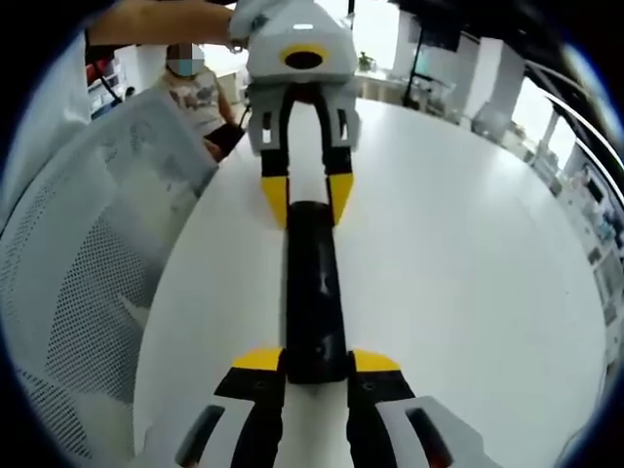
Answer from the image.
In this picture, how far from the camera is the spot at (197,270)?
161 mm
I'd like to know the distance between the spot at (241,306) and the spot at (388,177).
232 mm
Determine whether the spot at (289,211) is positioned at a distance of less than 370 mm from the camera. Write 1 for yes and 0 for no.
1
